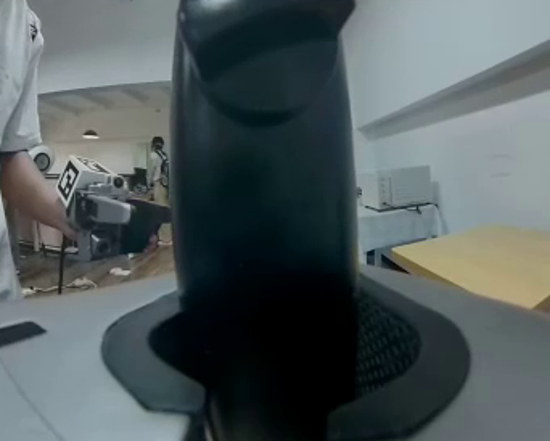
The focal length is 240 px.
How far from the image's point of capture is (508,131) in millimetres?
892

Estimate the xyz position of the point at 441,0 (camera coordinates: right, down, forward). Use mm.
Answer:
(1093, -1313, 911)

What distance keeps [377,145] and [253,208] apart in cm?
273.3

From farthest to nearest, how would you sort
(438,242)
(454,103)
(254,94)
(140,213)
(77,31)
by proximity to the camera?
(77,31), (454,103), (438,242), (140,213), (254,94)

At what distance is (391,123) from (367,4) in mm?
1363

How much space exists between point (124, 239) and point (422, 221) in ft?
5.55

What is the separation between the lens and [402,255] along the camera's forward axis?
934 millimetres

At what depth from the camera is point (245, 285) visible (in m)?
0.08

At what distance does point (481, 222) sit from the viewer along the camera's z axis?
1.23 m

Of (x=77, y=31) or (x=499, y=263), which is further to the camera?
(x=77, y=31)

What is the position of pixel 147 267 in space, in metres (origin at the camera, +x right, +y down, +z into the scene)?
(-1.513, 0.626, 2.836)

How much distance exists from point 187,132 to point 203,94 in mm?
15

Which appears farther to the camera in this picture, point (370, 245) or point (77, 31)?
point (77, 31)

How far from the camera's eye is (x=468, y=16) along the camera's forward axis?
79.2cm

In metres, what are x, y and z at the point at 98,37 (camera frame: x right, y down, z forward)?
(-2.550, -2.317, 2.291)

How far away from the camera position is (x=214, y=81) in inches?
2.76

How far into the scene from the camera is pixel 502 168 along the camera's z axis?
3.263ft

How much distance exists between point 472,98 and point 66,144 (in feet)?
26.87

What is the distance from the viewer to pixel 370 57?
201.1 cm

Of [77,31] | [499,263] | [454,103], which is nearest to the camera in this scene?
[499,263]

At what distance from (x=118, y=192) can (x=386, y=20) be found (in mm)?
2467

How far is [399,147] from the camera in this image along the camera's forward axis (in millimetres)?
2003

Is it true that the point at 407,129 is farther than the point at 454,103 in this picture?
Yes
